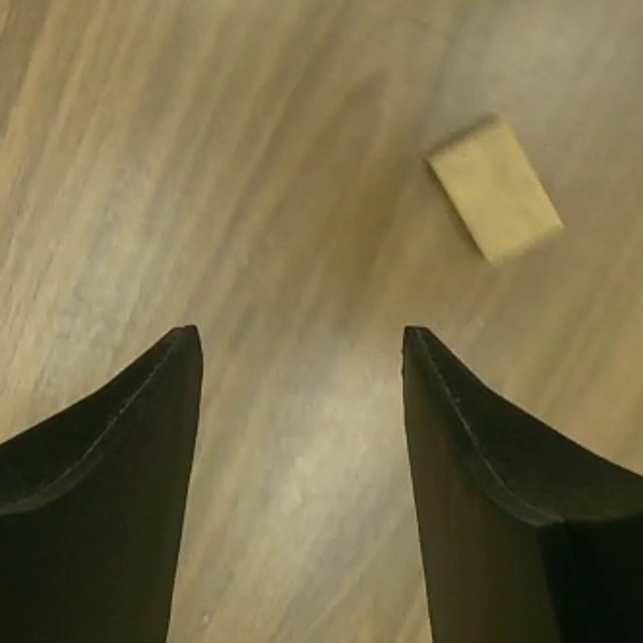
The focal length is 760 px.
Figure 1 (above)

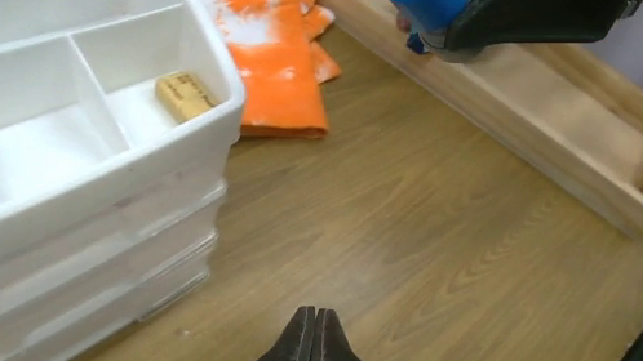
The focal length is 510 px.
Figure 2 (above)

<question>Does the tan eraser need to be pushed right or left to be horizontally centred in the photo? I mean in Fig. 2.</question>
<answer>right</answer>
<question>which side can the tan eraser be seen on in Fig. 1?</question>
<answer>right</answer>
